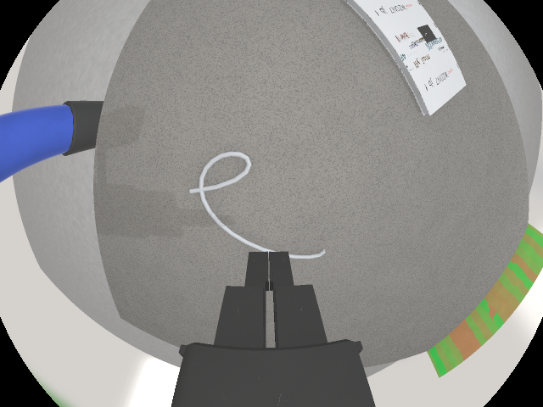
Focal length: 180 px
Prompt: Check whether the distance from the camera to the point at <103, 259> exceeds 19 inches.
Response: No

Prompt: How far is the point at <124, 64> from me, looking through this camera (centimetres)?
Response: 12.8 centimetres

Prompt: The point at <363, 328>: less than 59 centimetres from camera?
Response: Yes

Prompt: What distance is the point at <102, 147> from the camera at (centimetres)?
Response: 16.9 centimetres

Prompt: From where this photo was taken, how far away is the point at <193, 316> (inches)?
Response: 11.6 inches

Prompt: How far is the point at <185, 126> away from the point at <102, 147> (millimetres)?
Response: 145 millimetres

